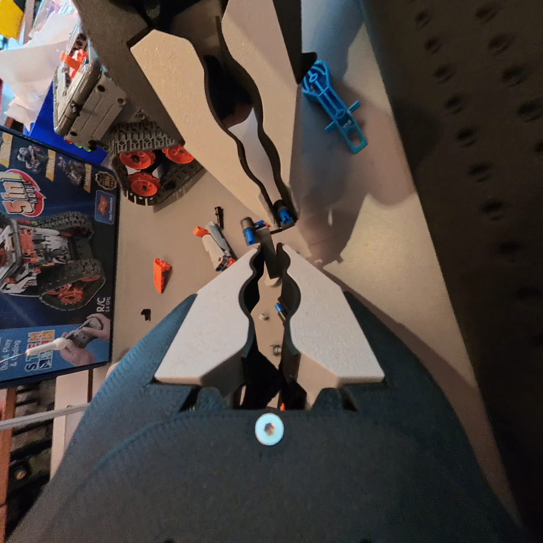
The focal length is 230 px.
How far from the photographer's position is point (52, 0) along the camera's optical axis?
1.202ft

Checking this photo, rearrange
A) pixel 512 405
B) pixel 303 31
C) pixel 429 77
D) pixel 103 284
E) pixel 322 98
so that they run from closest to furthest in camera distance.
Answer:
pixel 512 405 < pixel 429 77 < pixel 322 98 < pixel 303 31 < pixel 103 284

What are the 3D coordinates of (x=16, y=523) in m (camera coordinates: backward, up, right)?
(-1.103, -1.221, -1.234)

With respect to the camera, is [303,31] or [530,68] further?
[303,31]

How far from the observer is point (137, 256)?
34.2cm

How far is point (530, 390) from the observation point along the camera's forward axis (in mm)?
101

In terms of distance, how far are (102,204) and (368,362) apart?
1.483 feet

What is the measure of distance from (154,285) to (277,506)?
31.4 cm

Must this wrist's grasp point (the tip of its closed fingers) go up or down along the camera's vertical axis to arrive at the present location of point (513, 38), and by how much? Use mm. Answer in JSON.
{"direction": "up", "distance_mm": 103}

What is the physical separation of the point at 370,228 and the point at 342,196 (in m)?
0.03

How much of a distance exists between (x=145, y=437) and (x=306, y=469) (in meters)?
0.03

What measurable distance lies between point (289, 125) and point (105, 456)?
134 mm

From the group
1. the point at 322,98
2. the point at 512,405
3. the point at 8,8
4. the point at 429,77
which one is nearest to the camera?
the point at 512,405

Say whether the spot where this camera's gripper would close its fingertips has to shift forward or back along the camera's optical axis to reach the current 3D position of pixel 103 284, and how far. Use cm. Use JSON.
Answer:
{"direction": "forward", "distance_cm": 20.5}

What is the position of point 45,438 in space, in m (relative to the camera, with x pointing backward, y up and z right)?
(-1.385, -1.015, -1.377)

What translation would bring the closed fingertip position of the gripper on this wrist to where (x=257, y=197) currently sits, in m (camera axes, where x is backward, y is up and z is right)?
(0.030, 0.024, -0.008)

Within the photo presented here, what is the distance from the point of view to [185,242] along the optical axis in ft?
0.92

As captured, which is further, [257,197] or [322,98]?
[322,98]

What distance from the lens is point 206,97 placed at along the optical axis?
0.10m

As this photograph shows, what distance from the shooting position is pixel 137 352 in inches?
2.76

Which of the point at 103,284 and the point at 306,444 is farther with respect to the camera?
the point at 103,284

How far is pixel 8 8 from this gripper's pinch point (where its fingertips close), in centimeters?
290.1

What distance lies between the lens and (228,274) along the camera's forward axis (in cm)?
10.5

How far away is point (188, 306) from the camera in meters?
0.09

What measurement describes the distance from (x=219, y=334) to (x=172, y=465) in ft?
0.12

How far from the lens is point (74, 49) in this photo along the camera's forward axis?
0.727 feet

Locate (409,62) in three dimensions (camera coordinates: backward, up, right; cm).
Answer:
(-14.3, 13.1, 8.6)
